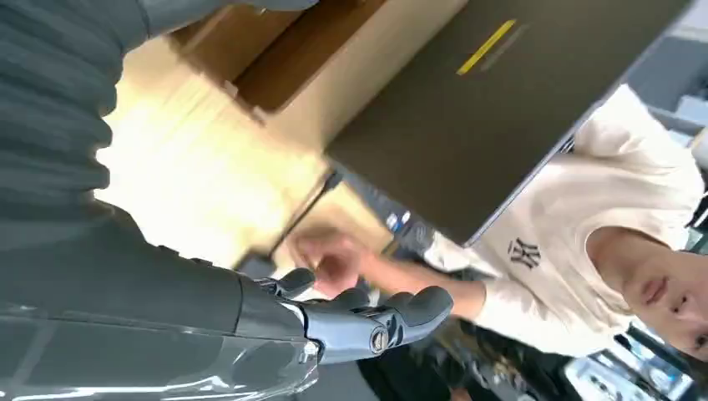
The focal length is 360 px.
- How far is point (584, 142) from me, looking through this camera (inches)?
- Roughly 30.1 in
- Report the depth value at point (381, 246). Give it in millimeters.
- Roughly 649 mm
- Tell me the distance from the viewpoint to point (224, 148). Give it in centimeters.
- Roughly 36.5 cm
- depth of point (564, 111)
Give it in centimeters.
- Roughly 25.1 cm
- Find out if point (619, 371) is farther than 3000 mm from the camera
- No
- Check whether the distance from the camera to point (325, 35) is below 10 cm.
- No
